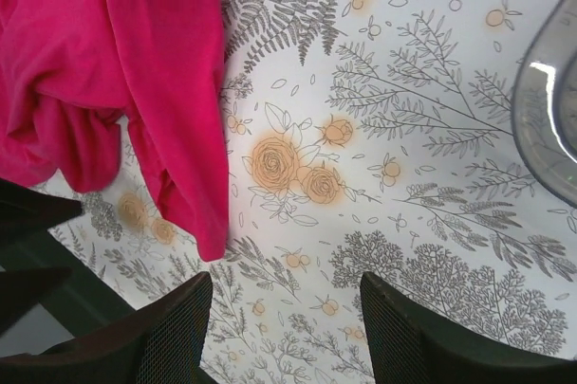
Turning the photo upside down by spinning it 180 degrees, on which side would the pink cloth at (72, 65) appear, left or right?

right

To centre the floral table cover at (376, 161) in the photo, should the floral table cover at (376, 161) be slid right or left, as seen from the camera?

left

